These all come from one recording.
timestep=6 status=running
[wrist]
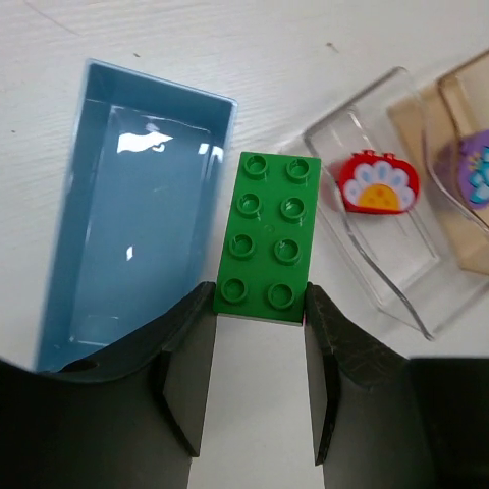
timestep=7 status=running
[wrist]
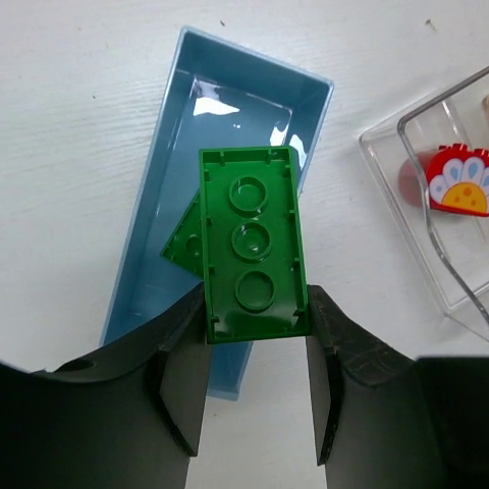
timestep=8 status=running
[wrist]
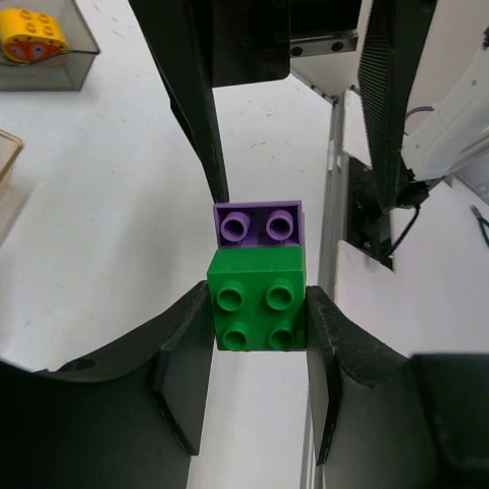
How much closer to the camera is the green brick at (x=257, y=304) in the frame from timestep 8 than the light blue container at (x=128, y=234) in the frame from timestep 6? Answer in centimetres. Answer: 13.2 cm.
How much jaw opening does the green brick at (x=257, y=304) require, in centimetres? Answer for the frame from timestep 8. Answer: 3.0 cm.
